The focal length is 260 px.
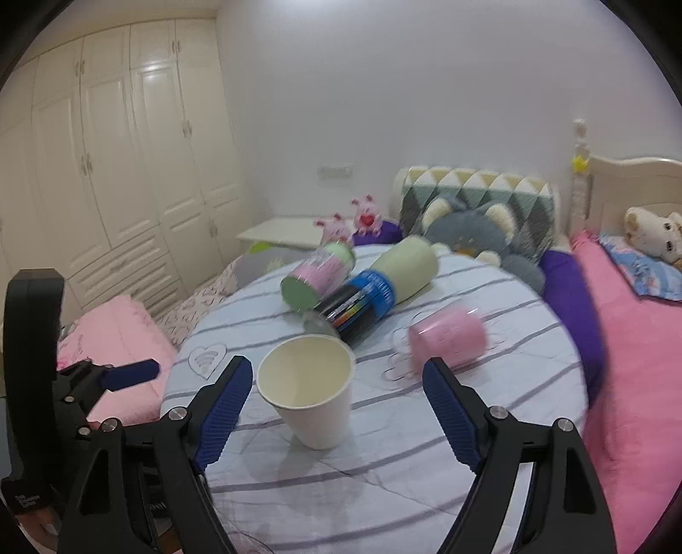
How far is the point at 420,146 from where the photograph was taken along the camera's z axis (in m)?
1.06

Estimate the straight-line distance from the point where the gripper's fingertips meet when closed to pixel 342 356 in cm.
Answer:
6.8

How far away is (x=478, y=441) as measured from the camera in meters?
0.07

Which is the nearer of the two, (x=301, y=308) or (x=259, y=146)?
(x=301, y=308)

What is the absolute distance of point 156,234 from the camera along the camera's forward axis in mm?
1478

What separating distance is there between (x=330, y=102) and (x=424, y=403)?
148.3 cm

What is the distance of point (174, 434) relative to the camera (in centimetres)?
6.3

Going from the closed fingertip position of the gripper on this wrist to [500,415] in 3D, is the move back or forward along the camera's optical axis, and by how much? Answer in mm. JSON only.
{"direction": "back", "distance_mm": 59}

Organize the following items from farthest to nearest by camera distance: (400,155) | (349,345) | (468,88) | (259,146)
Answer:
(259,146) > (400,155) > (468,88) > (349,345)

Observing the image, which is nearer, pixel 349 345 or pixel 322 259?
pixel 349 345

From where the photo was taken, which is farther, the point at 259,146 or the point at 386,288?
the point at 259,146

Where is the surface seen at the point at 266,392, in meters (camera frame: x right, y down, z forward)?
(-0.050, 0.072, 0.175)

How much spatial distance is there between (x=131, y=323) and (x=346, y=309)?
989 mm

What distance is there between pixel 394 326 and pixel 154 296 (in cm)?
183.6

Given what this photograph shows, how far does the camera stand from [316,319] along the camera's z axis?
0.29 meters

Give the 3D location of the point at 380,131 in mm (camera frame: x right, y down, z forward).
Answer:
(219, -797, 1127)

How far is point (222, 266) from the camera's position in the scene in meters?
1.98

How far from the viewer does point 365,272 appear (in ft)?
1.13

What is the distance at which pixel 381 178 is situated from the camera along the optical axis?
4.189 ft

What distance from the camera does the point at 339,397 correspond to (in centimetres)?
16.3

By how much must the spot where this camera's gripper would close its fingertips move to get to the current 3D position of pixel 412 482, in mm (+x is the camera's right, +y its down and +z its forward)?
(59, 114, 31)

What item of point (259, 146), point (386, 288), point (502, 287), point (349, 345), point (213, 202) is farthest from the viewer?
point (213, 202)

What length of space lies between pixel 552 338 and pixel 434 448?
219mm

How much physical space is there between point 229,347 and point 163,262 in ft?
5.46

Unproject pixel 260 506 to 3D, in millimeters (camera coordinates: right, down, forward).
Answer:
(-62, 177, 155)

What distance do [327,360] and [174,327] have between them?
127.4 cm

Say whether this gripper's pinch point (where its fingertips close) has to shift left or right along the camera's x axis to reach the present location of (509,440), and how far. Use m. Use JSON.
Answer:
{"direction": "right", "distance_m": 0.053}
